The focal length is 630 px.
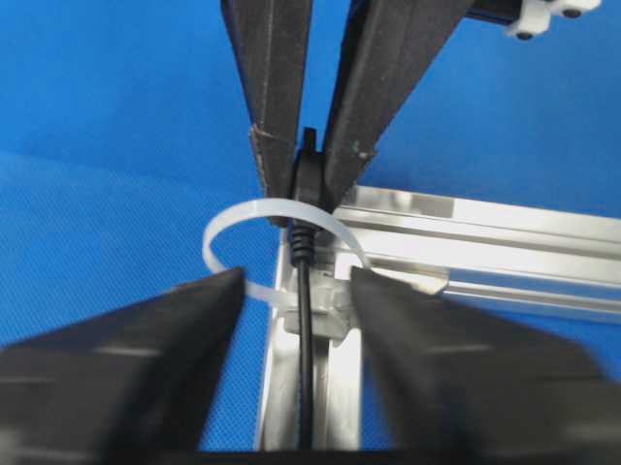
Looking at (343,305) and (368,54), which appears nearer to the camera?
(368,54)

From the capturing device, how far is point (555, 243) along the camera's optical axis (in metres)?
0.213

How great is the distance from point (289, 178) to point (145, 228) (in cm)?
10.3

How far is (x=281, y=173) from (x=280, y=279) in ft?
0.194

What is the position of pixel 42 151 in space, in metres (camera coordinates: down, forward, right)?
(-0.036, 0.251, -0.105)

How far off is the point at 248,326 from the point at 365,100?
11.0cm

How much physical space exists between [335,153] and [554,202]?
14.9 cm

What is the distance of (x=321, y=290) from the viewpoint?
0.192 metres

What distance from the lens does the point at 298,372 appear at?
19.0 cm

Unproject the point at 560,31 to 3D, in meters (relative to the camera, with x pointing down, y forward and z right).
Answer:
(-0.107, 0.319, 0.128)

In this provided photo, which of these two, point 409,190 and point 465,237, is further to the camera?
point 409,190

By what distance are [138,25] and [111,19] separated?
13 millimetres

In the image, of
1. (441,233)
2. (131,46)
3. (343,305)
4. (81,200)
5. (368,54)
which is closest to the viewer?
(368,54)

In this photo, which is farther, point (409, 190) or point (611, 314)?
point (409, 190)

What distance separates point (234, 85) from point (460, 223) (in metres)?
0.124

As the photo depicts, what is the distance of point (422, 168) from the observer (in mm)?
264

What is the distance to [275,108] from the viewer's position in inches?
5.34

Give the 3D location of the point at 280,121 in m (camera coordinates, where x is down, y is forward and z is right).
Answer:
(-0.026, 0.138, -0.006)

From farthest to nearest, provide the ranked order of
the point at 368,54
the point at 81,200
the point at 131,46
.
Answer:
the point at 131,46 → the point at 81,200 → the point at 368,54

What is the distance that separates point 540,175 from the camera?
26.8 cm

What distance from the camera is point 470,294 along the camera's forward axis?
22.1 cm

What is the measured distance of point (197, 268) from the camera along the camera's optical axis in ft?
0.755

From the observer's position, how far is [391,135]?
0.893 ft
